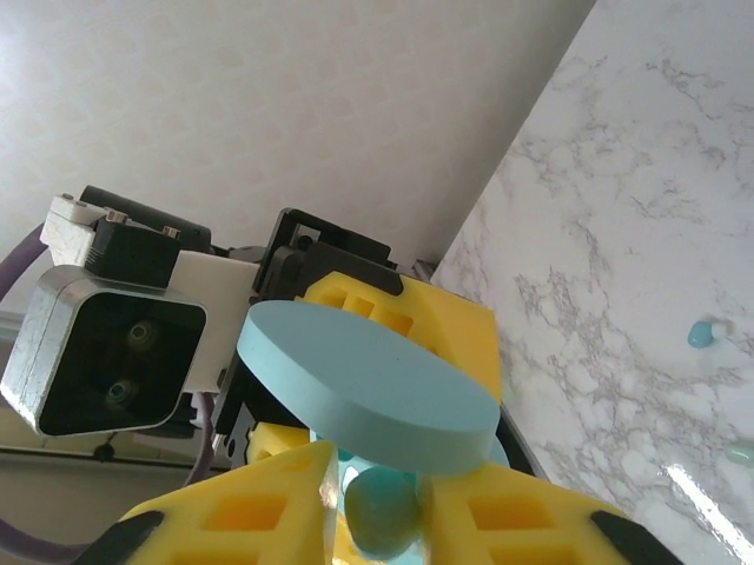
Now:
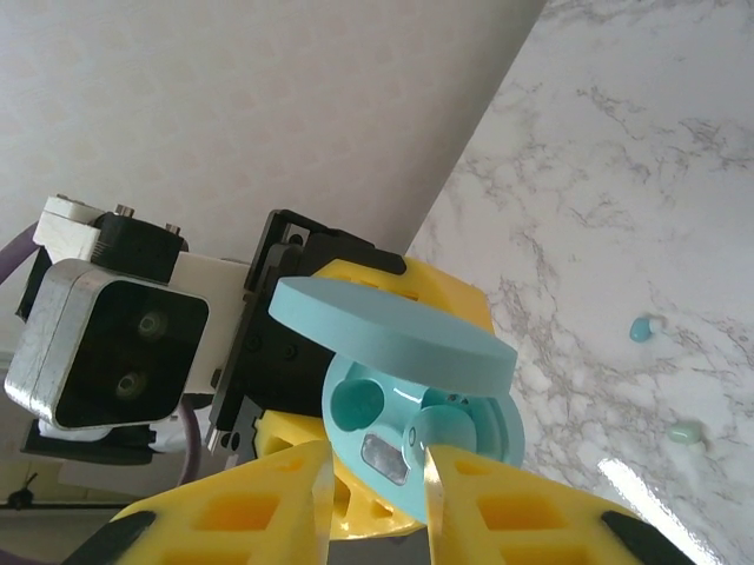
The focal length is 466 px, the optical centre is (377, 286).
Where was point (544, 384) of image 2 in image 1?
[590, 385]
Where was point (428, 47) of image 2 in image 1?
[483, 21]
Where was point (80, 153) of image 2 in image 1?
[137, 139]
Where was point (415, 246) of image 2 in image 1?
[464, 232]
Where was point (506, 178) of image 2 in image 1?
[561, 162]
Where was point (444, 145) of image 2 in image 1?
[499, 126]
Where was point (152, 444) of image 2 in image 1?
[193, 420]
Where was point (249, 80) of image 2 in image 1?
[295, 63]
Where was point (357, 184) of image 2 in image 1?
[406, 167]
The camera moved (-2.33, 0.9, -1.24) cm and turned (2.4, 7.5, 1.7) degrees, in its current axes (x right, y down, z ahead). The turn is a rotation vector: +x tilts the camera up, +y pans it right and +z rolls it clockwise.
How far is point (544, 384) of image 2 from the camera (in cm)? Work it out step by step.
Match in image 1: (590, 385)
Lens distortion: small
With the camera's turn undone = (590, 385) rotated by (-2.4, -7.5, -1.7) degrees = (525, 395)
Parallax in x = 525 - 544 = -19 px
Pixels from centre = 525 - 377 = 148 px
Depth = (focal length * move right - pixels from centre * move ahead) / parallax = (466 * (-2.33) - 148 * (-1.24)) / (-19) = (-1085.78 - (-183.52)) / (-19) = -902.26 / (-19) = 47.5 cm
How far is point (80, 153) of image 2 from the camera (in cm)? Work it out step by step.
Match in image 1: (137, 139)
Lens distortion: small
With the camera's turn undone = (137, 139) rotated by (-2.4, -7.5, -1.7) degrees = (53, 158)
Parallax in x = 53 - 80 = -27 px
Pixels from centre = 53 - 377 = -324 px
Depth = (focal length * move right - pixels from centre * move ahead) / parallax = (466 * (-2.33) - (-324) * (-1.24)) / (-27) = (-1085.78 - 401.76) / (-27) = -1487.54 / (-27) = 55.1 cm
